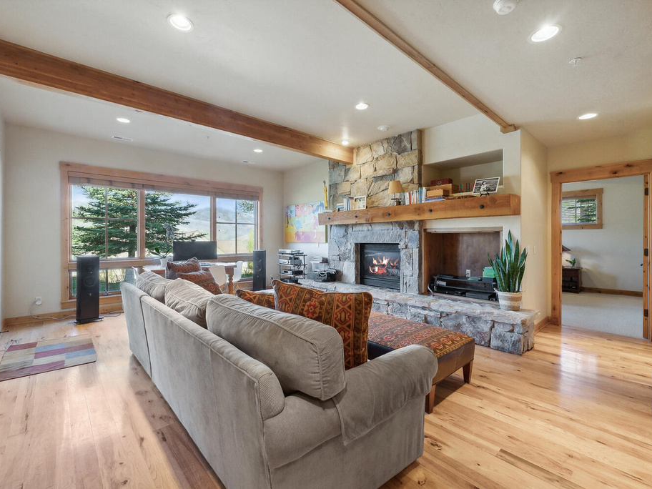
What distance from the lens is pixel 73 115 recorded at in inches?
152

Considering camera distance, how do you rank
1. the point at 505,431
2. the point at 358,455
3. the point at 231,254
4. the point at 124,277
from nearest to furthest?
the point at 358,455 → the point at 505,431 → the point at 124,277 → the point at 231,254

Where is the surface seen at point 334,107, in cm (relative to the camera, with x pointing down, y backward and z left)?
(-151, -345, -9)

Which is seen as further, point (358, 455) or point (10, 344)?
point (10, 344)

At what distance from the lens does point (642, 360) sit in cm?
294

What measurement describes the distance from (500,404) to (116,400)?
269 centimetres

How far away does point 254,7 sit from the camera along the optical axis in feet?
6.35

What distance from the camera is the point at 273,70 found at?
2.67 m

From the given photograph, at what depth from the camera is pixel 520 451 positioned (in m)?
1.69

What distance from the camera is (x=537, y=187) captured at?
3934mm

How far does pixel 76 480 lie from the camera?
4.88ft

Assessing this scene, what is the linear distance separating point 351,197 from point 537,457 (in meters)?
3.90

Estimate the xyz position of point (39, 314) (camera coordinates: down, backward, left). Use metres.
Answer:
(0.98, -4.37, 3.98)

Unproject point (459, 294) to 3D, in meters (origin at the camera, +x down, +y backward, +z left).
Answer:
(0.64, -3.99, -1.71)

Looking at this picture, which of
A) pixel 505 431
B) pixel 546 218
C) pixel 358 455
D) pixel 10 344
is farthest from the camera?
pixel 546 218

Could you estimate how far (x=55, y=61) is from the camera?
250 cm

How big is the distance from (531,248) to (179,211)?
5.59 metres

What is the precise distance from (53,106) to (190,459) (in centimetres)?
412

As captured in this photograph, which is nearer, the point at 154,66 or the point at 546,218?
the point at 154,66

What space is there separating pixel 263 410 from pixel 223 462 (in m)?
0.58

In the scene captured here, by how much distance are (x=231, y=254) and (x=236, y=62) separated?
172 inches

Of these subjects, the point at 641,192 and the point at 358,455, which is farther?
the point at 641,192

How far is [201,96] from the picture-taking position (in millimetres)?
3192
